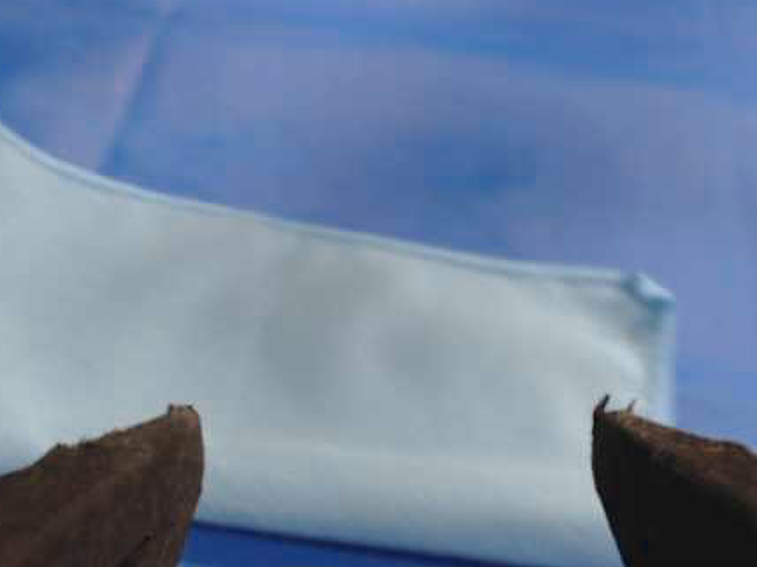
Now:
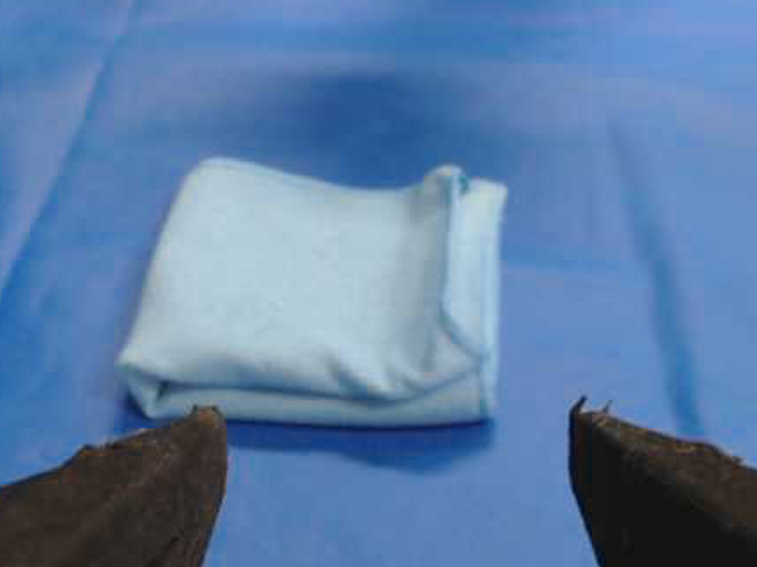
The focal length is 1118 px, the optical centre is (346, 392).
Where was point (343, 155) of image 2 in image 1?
[433, 208]
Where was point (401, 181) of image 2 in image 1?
[502, 248]
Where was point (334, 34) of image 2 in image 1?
[427, 41]
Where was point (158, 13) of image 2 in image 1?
[224, 0]
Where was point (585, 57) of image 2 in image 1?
[722, 90]
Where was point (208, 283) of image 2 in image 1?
[267, 394]
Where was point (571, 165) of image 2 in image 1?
[703, 240]
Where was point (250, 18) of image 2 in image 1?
[330, 14]
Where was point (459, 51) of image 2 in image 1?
[573, 74]
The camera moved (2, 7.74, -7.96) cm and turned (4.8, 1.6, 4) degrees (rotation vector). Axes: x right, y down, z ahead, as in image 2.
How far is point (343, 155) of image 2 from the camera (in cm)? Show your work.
In image 1: (433, 208)
Lens distortion: small
Corrected for the turn = (433, 208) rotated by (-4.8, -1.6, -4) degrees = (391, 299)
Disparity in y = 299 - 155 = 144 px
Pixels from centre = 299 - 392 = -93 px
Depth = (focal length × move down - pixels from centre × move ahead) / disparity = (1118 × 7.74 - (-93) × (-7.96)) / 144 = (8653.32 - 740.28) / 144 = 7913.04 / 144 = 55.0 cm
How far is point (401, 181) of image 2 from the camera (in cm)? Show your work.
In image 1: (502, 248)
Lens distortion: small
Corrected for the turn = (502, 248) rotated by (-4.8, -1.6, -4) degrees = (462, 333)
Disparity in y = 333 - 181 = 152 px
Pixels from centre = 333 - 392 = -59 px
Depth = (focal length × move down - pixels from centre × move ahead) / disparity = (1118 × 7.74 - (-59) × (-7.96)) / 152 = (8653.32 - 469.64) / 152 = 8183.68 / 152 = 53.8 cm
